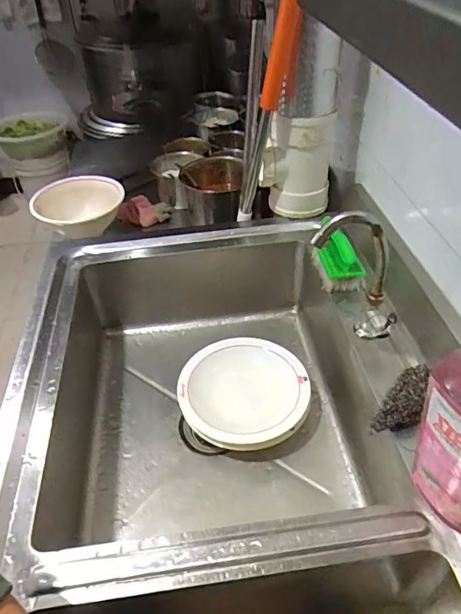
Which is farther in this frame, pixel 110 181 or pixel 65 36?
pixel 65 36

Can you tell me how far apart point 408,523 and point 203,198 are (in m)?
0.732

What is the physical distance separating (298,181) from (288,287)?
0.656ft

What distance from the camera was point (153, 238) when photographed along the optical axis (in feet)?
2.876

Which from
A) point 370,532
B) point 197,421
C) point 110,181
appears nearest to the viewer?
point 370,532

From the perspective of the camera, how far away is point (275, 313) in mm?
961

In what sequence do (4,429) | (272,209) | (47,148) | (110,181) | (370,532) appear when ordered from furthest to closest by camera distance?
(47,148), (110,181), (272,209), (4,429), (370,532)

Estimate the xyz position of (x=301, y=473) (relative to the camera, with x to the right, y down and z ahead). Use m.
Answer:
(0.107, 0.251, 0.713)

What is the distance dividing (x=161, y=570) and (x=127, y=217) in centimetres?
81.5

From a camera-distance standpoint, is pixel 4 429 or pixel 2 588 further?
pixel 4 429

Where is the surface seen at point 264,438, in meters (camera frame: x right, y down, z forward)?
(0.051, 0.197, 0.707)

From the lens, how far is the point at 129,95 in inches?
68.84

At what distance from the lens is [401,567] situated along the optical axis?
523 mm

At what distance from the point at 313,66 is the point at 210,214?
1.335 ft

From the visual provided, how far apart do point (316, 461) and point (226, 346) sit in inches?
9.58

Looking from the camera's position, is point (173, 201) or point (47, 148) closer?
point (173, 201)

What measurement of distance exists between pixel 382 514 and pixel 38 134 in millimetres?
2478

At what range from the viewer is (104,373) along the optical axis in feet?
2.835

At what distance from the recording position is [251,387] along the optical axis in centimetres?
76.8

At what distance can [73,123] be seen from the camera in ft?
7.844

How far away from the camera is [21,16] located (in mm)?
2183

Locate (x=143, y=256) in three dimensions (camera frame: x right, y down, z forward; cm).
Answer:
(-15.8, -9.3, 86.1)

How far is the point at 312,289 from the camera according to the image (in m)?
0.922
